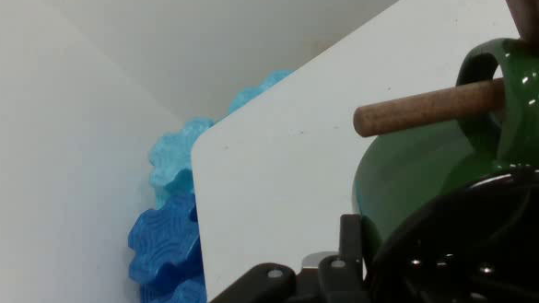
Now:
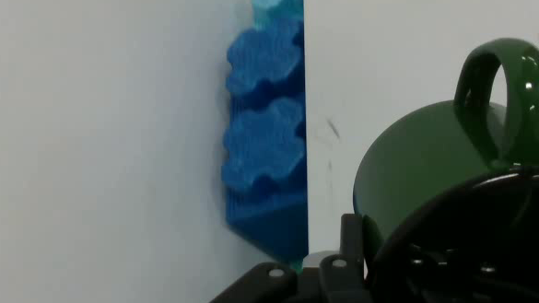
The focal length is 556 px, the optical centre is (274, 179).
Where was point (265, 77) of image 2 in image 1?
[167, 260]
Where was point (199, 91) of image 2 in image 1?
[99, 288]
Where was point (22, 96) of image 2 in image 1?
out of view
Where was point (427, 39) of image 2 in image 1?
[311, 200]
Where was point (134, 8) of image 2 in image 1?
[13, 222]
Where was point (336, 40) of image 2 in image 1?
[228, 213]
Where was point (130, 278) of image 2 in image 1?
out of view
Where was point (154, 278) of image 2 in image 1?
out of view
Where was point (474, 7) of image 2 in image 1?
[348, 163]
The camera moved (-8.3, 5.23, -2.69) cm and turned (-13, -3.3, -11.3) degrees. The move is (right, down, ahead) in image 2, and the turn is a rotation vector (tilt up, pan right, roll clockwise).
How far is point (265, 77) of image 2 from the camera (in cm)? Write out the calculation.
Match in image 1: (167, 260)
Lens distortion: small
With the camera's turn undone = (167, 260) rotated by (13, 3.3, 11.3) degrees = (199, 115)
Shift in x = 199 − 265 = -66 px
Pixels from centre = 199 − 274 = -75 px
Depth = (focal length × move right − pixels from centre × move ahead) ÷ shift = (556 × (-8.3) − (-75) × (-2.69)) ÷ (-66) = (-4614.8 − 201.75) ÷ (-66) = -4816.55 ÷ (-66) = 73.0 cm
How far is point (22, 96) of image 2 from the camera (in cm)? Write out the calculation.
Match in image 1: out of view, so can't triangulate
Depth ≈ 48.7 cm
